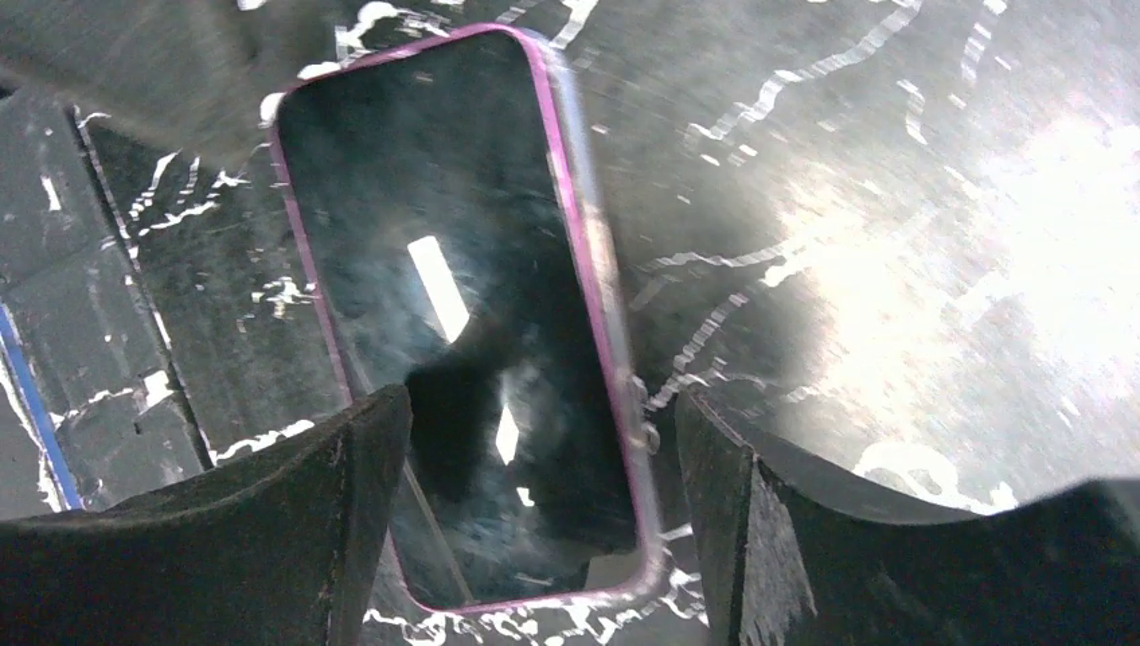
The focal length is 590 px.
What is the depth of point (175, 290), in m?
0.194
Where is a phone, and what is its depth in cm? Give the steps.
Location: (433, 154)
Endpoints: (405, 45), (546, 597)
Span in the image = √((546 - 405)² + (597 - 45)²) = 570 px
True span ≈ 14.6 cm
Depth = focal length × true span / span in the image = 590 × 14.6 / 570 = 15.1 cm
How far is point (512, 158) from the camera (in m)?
0.139
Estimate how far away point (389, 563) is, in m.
0.185
